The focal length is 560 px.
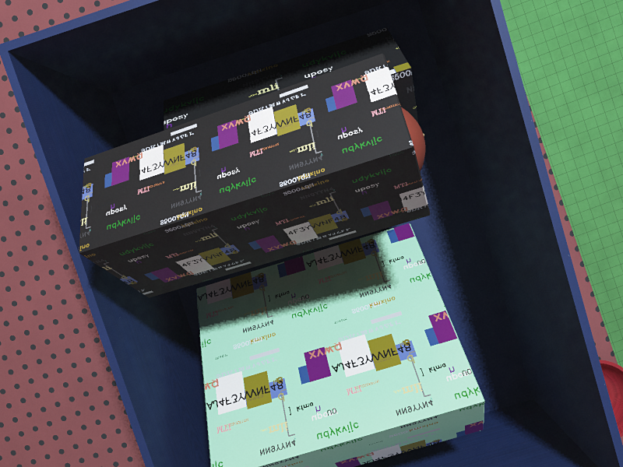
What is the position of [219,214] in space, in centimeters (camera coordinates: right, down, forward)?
(-5.0, -1.0, 30.6)

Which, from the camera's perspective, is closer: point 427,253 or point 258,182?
point 258,182

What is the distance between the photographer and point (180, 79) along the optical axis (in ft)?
1.67

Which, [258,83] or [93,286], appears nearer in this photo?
[93,286]

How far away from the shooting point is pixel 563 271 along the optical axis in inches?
13.86

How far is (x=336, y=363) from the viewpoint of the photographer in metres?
0.41

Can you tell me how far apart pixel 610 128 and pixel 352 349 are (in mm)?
1127

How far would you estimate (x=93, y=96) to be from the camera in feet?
1.52

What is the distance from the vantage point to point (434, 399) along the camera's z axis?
1.243ft

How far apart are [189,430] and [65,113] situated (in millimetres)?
261

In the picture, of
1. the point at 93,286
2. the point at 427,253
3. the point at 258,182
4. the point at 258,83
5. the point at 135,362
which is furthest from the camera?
the point at 427,253

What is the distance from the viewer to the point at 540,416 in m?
0.49

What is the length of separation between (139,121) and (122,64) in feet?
0.26

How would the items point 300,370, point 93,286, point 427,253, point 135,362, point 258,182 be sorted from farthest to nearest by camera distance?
1. point 427,253
2. point 300,370
3. point 135,362
4. point 93,286
5. point 258,182

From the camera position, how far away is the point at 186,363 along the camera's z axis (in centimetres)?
48.8

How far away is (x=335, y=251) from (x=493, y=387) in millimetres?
208

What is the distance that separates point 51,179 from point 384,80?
21.4cm

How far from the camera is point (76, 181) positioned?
0.38 m

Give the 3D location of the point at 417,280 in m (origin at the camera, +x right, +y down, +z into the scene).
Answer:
(0.083, 0.037, 0.437)

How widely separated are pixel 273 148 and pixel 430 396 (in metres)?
0.20

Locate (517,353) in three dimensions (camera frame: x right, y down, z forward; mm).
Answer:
(193, 113, 524)

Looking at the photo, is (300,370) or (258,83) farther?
(258,83)

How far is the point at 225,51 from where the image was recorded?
0.49m
